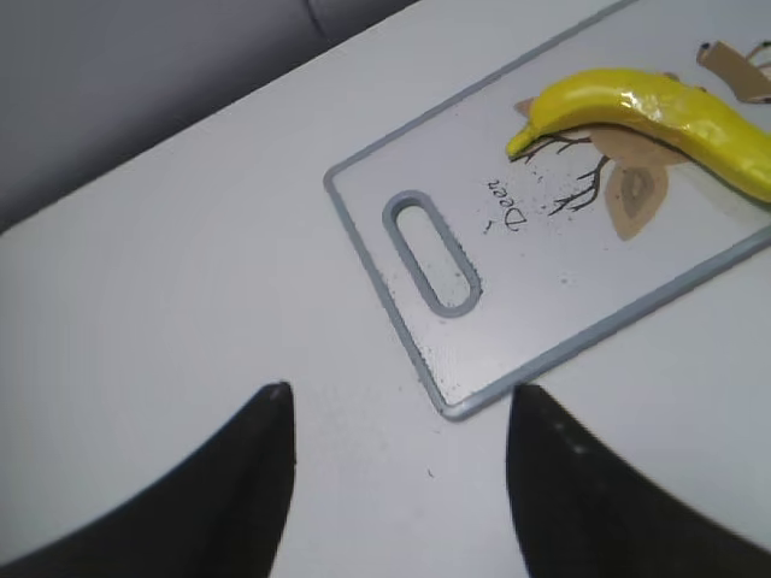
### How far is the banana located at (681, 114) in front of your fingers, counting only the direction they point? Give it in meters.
0.291 m

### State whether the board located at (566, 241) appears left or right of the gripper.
right

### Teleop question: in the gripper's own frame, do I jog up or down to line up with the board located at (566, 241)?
down

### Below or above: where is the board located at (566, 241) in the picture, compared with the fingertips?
above

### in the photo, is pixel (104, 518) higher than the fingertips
no

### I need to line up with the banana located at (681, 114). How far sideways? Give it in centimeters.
right: 18.2 cm

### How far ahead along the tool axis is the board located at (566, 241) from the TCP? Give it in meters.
0.277 m

